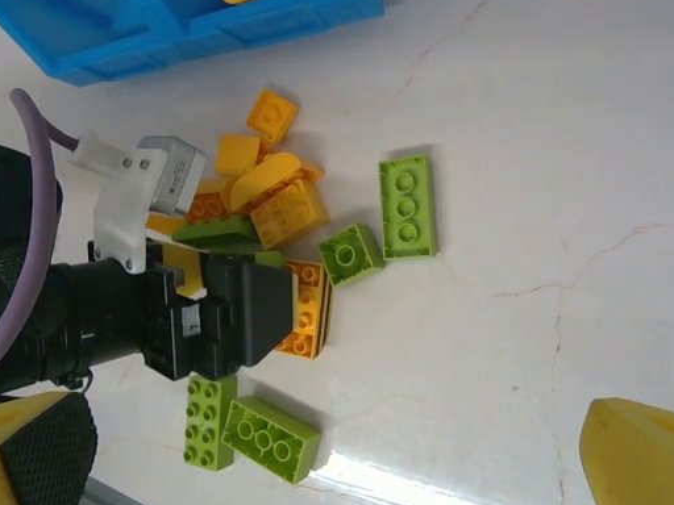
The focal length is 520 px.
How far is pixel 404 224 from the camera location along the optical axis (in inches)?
12.69

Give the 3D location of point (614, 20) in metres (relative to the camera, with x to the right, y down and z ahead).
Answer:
(0.155, -0.130, 0.284)

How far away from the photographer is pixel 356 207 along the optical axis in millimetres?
352

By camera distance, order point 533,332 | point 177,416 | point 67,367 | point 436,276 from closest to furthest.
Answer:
point 67,367, point 533,332, point 436,276, point 177,416

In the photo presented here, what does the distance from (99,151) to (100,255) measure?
0.06m

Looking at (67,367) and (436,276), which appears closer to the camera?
(67,367)

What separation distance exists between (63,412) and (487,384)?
26.2cm

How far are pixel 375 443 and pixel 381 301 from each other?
9.1 centimetres

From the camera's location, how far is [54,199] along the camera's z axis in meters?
0.20

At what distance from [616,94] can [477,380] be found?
0.589 ft

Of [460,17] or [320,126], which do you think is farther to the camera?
[320,126]

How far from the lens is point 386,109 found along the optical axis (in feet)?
1.13

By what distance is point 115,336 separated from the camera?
26.8 centimetres

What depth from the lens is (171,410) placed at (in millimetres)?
419

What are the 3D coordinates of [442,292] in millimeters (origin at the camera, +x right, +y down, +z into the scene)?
(65, 24, 321)

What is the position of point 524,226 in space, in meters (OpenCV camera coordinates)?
(0.109, -0.015, 0.301)

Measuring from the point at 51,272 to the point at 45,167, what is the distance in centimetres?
7.1

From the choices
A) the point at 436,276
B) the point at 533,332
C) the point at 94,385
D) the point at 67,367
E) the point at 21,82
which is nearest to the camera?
the point at 67,367

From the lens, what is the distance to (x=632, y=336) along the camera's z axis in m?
0.27

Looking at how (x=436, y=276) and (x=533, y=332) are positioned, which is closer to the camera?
(x=533, y=332)

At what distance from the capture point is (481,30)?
0.32 m

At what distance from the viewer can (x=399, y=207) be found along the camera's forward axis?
12.94 inches

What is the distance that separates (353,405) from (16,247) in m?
0.23
